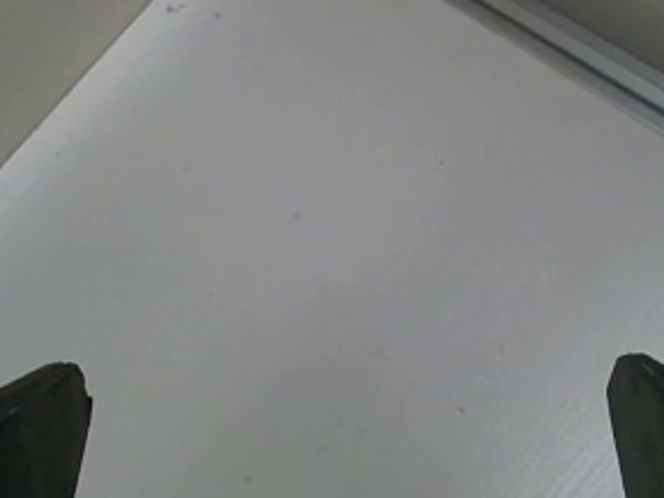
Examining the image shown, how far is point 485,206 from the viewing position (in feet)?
1.638

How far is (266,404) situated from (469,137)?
19.0 centimetres

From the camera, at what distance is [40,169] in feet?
2.153

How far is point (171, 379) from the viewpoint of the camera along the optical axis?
0.542 metres

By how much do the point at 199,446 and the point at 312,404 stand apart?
0.072 m

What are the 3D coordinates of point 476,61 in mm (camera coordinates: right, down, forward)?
(86, -111, 538)

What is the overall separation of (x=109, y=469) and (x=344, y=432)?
0.150m

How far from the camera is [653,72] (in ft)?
1.703

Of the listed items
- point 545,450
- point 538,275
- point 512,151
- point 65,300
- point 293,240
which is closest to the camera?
point 545,450

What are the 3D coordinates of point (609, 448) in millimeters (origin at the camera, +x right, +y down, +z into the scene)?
(131, 94, 423)

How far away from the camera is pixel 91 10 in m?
0.638

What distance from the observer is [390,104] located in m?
0.551

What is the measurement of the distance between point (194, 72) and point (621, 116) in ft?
0.958

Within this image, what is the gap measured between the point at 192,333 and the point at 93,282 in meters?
0.090

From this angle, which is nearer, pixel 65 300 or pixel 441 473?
pixel 441 473

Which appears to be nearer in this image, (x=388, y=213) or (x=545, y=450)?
(x=545, y=450)

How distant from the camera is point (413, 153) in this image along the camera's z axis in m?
0.531

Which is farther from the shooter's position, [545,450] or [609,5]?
[609,5]

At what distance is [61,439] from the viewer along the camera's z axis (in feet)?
0.456

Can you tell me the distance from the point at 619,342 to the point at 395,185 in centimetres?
15.9

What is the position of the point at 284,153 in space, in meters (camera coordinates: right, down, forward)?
(-0.029, -0.059, 0.570)

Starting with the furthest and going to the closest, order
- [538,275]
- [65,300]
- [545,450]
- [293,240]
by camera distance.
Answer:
[65,300] → [293,240] → [538,275] → [545,450]

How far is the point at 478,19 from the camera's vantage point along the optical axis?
56.5cm
